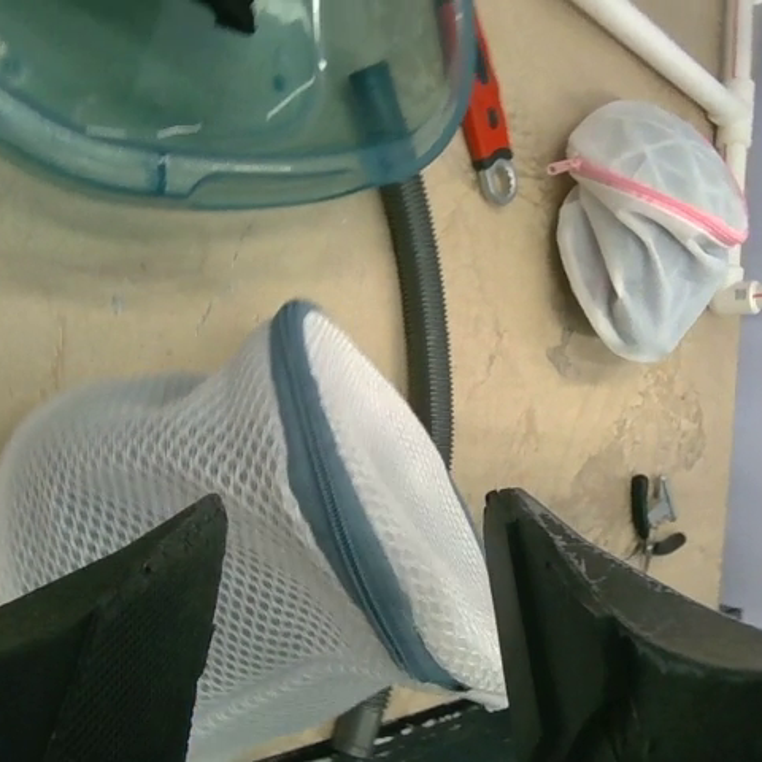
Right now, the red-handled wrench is 14in from the gripper tips.
